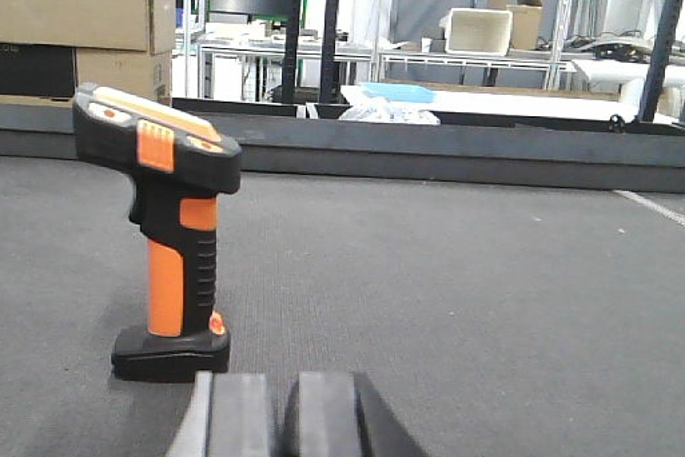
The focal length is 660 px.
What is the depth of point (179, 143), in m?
0.385
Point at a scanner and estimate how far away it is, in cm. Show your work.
Pixel: (168, 250)
Edges: (156, 103), (156, 377)
Size in pixels = 377 − 103 = 274 px
True size ≈ 17.6 cm
Depth = focal length × true size / size in pixels = 660 × 17.6 / 274 = 42.4 cm
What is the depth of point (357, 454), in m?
0.090
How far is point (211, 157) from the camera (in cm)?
39.1
